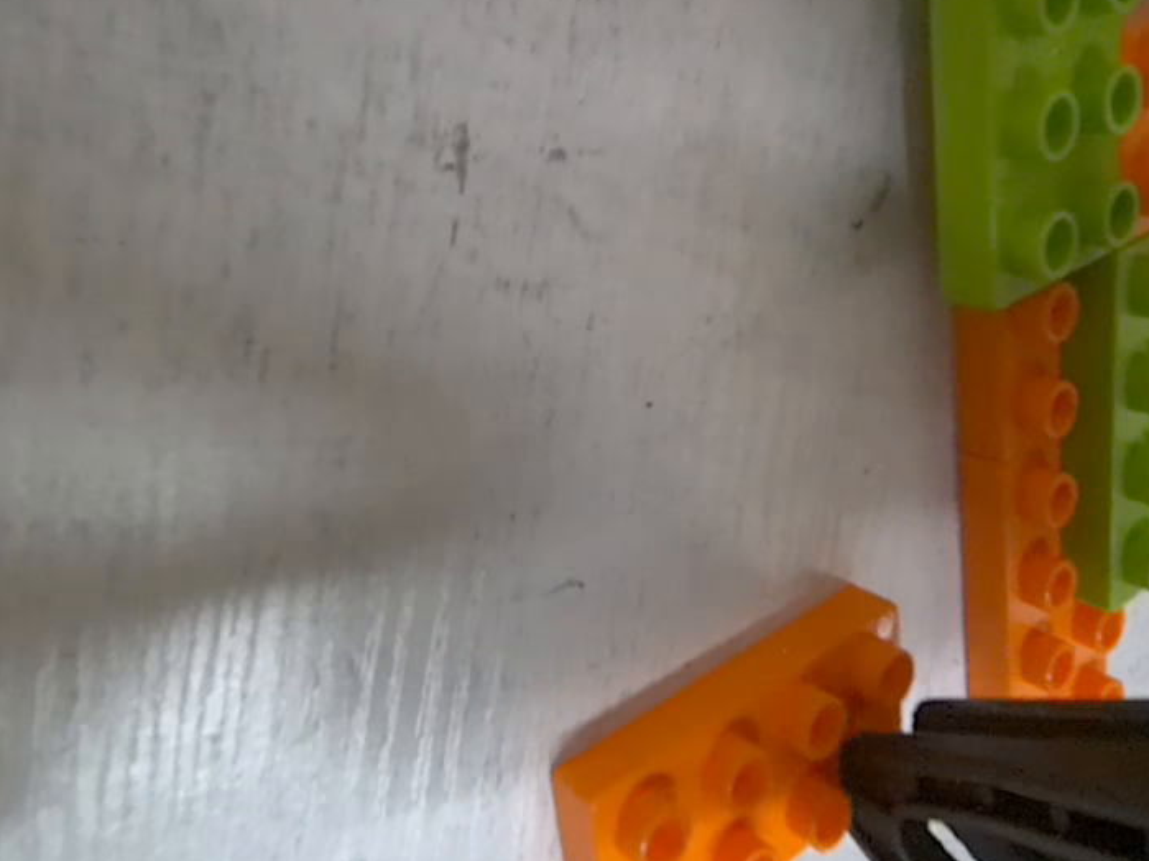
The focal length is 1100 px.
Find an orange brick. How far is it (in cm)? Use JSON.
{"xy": [704, 796], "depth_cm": 15.8}
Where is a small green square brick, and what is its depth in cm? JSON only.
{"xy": [1141, 454], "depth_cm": 19.0}
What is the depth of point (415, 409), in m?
0.129
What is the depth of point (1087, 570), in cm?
19.5
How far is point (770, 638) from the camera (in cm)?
17.2
